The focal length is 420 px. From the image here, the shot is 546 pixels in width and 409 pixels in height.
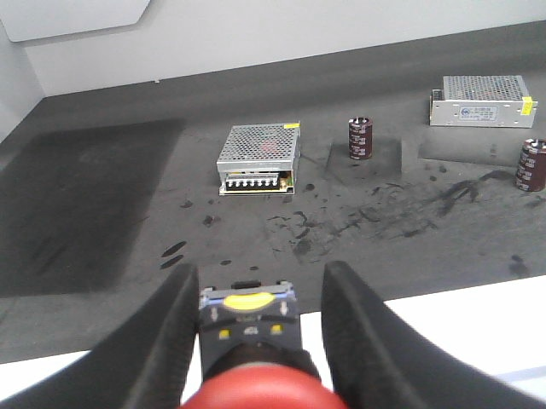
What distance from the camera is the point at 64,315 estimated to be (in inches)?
15.83

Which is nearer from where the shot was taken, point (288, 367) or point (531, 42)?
point (288, 367)

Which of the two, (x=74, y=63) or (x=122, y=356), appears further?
(x=74, y=63)

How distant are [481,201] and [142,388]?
1.554ft

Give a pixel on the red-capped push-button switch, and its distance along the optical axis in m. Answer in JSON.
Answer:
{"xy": [264, 385], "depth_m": 0.077}

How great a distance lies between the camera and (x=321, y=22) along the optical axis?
94.3 centimetres

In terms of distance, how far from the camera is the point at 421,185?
502mm

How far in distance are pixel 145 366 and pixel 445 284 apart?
36.0cm

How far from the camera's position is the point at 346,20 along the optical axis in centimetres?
94.5

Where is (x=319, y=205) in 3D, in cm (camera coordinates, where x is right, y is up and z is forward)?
(6.7, -2.3, 49.4)

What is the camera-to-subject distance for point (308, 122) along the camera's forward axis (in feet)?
2.264

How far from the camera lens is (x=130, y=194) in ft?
1.871

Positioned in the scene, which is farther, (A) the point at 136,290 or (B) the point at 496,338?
(A) the point at 136,290

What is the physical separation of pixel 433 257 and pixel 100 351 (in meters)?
0.381

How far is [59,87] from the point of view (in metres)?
0.973

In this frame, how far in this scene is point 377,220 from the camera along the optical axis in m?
0.458

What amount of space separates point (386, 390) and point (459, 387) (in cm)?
1.1

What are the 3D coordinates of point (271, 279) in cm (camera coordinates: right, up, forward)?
(0.9, -9.0, 40.6)
